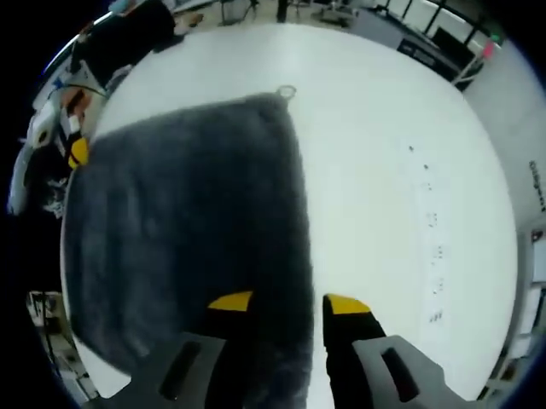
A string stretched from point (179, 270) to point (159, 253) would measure 1.0 inches.
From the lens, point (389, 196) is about 6.8 inches away.
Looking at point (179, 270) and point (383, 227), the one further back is point (383, 227).
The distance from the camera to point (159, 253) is 5.1 inches.
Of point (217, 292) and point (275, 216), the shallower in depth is point (217, 292).
